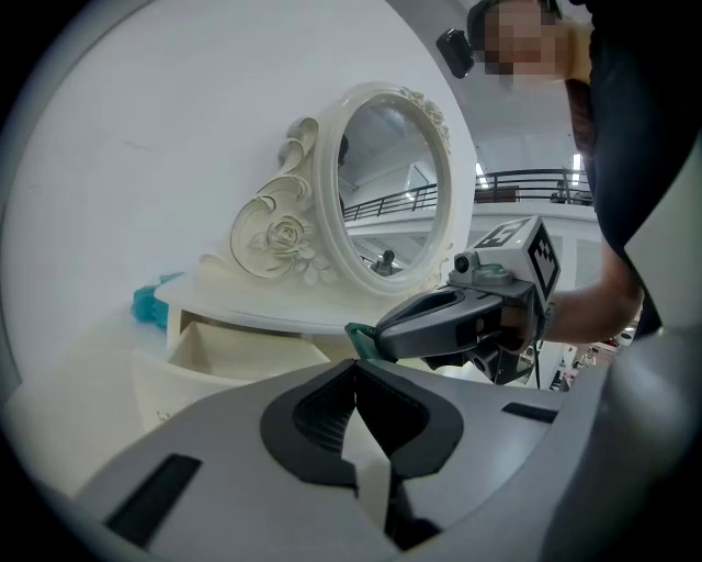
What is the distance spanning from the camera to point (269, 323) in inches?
5.90

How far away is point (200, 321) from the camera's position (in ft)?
0.44

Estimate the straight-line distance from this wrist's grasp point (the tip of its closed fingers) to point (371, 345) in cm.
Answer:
1.8

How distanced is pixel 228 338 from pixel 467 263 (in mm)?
269

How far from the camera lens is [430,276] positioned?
53.2 cm

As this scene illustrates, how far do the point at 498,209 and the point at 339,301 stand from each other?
3084 millimetres

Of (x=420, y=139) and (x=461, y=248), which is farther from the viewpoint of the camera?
(x=461, y=248)

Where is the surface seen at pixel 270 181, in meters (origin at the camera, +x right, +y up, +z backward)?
(-0.135, 0.162, -0.231)

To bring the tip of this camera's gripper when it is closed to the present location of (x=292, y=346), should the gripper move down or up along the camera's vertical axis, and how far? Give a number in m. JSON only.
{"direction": "down", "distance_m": 0.030}

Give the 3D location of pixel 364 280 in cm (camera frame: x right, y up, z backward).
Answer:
(2.6, 0.0, -36.4)

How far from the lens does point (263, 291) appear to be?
257 mm

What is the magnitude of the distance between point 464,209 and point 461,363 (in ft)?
2.80

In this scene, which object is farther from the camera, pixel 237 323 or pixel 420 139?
pixel 420 139

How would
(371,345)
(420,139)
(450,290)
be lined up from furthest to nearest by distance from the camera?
1. (420,139)
2. (450,290)
3. (371,345)

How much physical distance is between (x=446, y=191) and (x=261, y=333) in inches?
27.97

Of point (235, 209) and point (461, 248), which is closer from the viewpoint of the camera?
point (235, 209)

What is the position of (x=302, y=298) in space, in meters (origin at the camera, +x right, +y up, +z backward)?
(-0.096, -0.033, -0.303)

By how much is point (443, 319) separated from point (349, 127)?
430 millimetres

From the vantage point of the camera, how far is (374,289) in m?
0.39

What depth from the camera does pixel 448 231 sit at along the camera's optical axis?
21.33 inches

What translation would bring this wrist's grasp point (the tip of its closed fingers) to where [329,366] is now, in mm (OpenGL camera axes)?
(-23, -2, 11)

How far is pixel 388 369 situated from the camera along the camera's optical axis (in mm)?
91

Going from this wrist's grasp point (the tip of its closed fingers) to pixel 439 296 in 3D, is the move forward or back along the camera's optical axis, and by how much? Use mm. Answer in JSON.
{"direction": "forward", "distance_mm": 49}

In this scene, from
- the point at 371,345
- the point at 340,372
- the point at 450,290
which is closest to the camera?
the point at 340,372

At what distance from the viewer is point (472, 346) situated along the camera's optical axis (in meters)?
0.11

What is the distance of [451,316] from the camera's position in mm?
110

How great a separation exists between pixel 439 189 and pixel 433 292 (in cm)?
58.9
